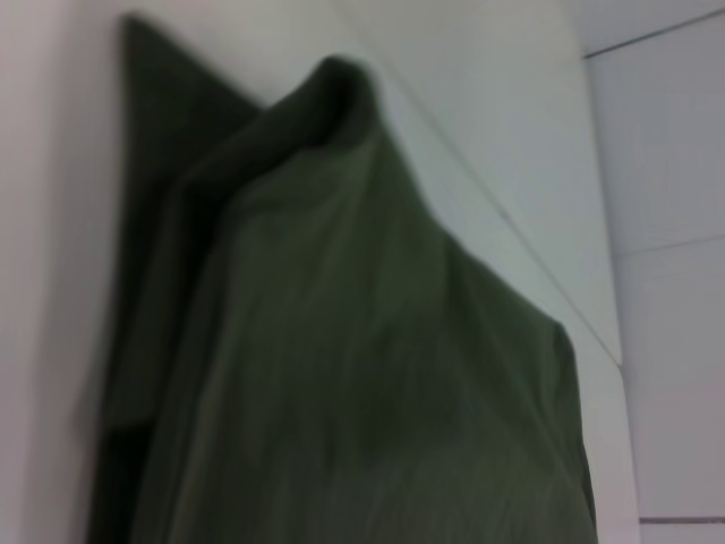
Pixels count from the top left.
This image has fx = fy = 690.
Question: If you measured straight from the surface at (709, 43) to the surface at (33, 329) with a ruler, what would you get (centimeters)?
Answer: The estimated distance from the surface at (33, 329) to the surface at (709, 43) is 112.3 centimeters.

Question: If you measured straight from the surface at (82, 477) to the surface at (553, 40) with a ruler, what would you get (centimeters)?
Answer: The estimated distance from the surface at (553, 40) to the surface at (82, 477) is 89.9 centimeters.

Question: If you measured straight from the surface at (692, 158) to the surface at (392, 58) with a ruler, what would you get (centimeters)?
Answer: The estimated distance from the surface at (392, 58) to the surface at (692, 158) is 72.8 centimeters.

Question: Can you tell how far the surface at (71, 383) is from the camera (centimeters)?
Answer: The range from the camera to the surface at (71, 383) is 19.6 centimeters.

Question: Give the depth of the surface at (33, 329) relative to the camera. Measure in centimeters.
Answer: From the lens, the surface at (33, 329) is about 19.1 centimeters away.

